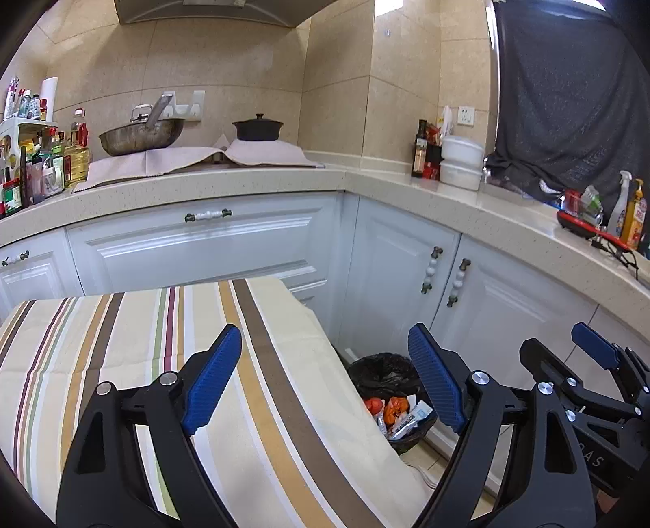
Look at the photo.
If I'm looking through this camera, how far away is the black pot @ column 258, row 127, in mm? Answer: 752 millimeters
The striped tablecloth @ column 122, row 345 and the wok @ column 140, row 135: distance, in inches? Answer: 22.2 inches
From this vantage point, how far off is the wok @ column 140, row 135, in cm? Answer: 49.2 centimeters
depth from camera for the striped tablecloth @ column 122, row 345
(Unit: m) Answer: 0.287 meters
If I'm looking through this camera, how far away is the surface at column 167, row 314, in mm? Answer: 381 millimeters
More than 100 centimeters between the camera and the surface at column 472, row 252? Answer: No
